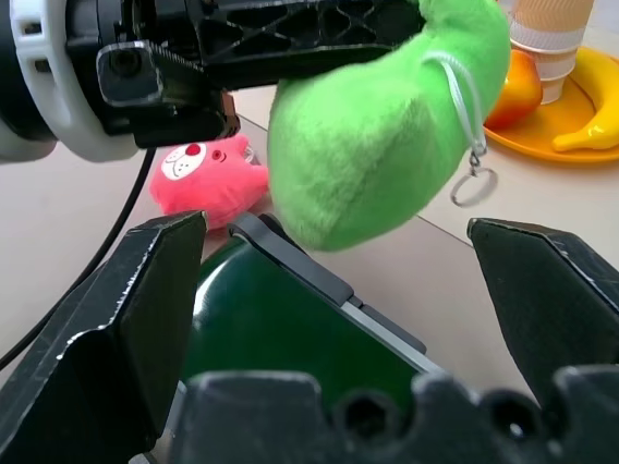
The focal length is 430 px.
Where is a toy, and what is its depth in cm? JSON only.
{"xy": [380, 137], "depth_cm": 9.4}
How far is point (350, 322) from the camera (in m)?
0.228
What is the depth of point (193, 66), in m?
0.119
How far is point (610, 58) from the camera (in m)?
0.437
